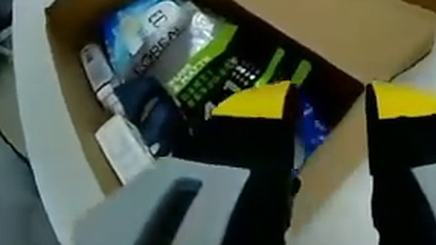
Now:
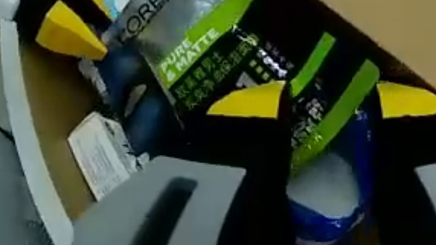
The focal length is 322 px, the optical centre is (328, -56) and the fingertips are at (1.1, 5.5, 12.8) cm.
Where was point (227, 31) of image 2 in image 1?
[216, 56]
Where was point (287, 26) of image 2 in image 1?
[256, 49]
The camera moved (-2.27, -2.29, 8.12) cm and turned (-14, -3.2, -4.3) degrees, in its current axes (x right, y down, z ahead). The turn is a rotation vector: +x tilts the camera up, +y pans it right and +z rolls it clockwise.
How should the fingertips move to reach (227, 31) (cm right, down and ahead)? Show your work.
Same point in image 1: (216, 56)
Lens distortion: too large to triangulate
Estimated depth ≈ 15.3 cm
Right of the camera ≈ -5.1 cm
Down from the camera ≈ 4.4 cm
Offset = (right, down, depth) - fingertips = (-5.1, 4.4, 15.3) - (1.1, 5.5, 12.8) = (-6.2, -1.1, 2.5) cm
Between the fingers? no
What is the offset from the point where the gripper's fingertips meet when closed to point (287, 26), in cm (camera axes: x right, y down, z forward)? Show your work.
Same point in image 1: (256, 49)
Lens distortion: small
Corrected for the turn = (256, 49) rotated by (14, 3.2, 4.3) degrees = (273, -38)
Parallax in y = -38 - 26 = -64 px
Pixels from centre = -38 - (-56) = 18 px
Depth = (focal length · move down - pixels from centre · move ahead) / parallax = (322 · (-2.29) - 18 · 8.12) / (-64) = (-737.38 - 146.16) / (-64) = -883.54 / (-64) = 13.8 cm
Right of the camera = (x - centre x) · depth / focal length = (287 - 328) · 13.8 / 322 = -1.8 cm
Down from the camera = (y - centre y) · depth / focal length = (26 - (-56)) · 13.8 / 322 = 3.5 cm
Offset = (right, down, depth) - fingertips = (-1.8, 3.5, 13.8) - (1.1, 5.5, 12.8) = (-2.9, -2.0, 1.0) cm
Between the fingers? no
